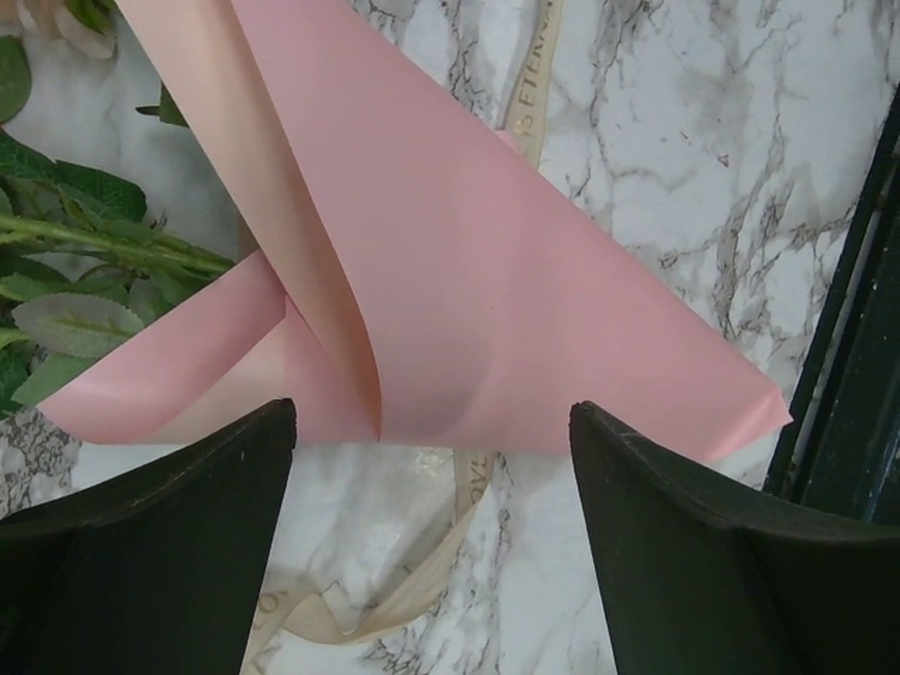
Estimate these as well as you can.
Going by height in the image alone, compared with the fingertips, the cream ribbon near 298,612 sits lower.
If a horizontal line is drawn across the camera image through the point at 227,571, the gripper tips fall above it.
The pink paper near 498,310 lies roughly 5.8 centimetres from the fingertips.
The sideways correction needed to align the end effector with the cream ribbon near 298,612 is 7.1 centimetres to the left.
